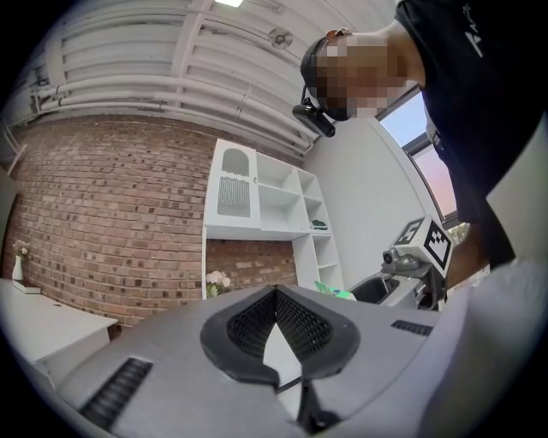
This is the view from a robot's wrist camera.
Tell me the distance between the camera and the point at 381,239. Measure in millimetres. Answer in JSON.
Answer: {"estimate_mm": 1009}
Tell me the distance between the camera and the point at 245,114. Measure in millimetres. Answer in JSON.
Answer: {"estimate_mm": 1206}
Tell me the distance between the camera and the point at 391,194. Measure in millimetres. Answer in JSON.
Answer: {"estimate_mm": 975}
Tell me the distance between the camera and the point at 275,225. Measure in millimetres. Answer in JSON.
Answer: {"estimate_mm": 1149}
